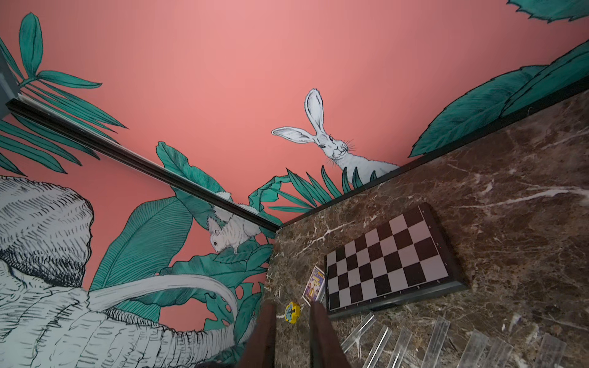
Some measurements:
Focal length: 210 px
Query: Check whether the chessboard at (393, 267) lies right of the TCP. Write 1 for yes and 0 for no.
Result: 1
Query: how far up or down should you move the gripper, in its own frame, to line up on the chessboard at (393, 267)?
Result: 207 mm down.
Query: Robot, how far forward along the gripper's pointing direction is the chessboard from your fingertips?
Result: 224 mm.
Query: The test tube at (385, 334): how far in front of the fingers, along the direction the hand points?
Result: 165 mm.
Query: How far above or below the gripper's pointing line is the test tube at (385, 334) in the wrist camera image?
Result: 301 mm down.
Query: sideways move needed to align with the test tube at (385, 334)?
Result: 170 mm to the right.
